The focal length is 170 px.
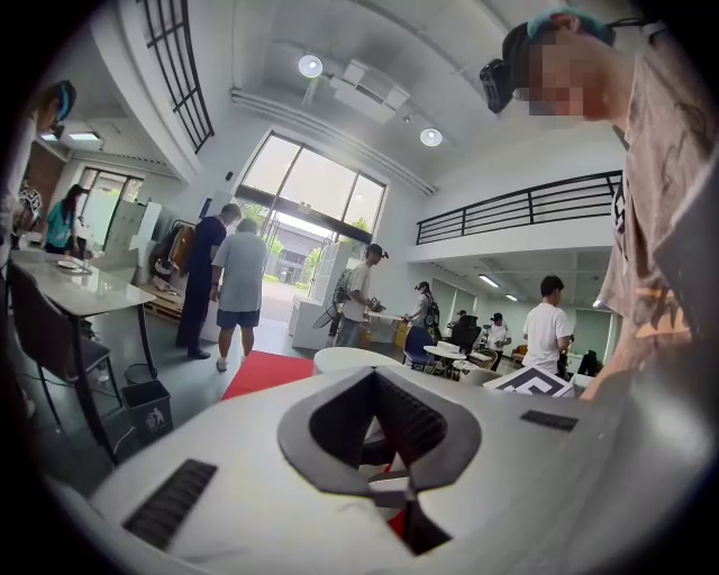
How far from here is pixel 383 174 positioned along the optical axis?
373.7 centimetres

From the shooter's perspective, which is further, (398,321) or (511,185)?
(398,321)

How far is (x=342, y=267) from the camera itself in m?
2.514

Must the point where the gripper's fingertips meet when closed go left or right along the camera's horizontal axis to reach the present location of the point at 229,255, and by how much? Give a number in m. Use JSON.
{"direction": "left", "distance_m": 1.194}

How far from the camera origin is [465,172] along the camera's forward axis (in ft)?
10.515

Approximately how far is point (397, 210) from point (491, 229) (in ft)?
7.293

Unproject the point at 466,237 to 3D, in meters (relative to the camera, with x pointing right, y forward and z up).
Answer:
(1.898, 2.871, 0.874)

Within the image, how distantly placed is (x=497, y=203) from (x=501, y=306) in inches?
153.19

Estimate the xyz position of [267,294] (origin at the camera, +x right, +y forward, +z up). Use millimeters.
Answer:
(-2002, 3179, -226)

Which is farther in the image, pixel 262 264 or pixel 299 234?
pixel 299 234

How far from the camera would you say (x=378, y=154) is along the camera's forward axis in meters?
3.298

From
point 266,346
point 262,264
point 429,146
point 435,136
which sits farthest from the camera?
point 429,146

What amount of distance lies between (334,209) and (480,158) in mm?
3527

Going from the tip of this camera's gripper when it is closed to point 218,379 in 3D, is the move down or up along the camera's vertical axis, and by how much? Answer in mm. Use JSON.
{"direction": "down", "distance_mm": 776}

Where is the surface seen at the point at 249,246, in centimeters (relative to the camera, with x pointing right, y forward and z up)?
(-103.2, 132.1, 33.2)

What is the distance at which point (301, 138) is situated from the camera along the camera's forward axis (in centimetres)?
291.3

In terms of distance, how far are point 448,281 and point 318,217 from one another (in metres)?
4.073

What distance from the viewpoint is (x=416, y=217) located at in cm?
425.6

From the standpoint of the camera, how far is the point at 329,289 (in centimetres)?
244.5

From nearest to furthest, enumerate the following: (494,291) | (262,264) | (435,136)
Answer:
(262,264), (435,136), (494,291)

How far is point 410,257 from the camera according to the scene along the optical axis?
13.641 feet

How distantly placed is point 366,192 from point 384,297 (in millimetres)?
2560

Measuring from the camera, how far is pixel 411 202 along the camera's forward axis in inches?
164.83

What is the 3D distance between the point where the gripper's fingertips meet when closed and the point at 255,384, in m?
0.433

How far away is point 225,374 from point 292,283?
239.5cm

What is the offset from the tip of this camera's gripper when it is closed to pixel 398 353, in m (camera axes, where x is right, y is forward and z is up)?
(0.644, 3.150, -1.357)

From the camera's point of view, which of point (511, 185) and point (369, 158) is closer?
point (511, 185)
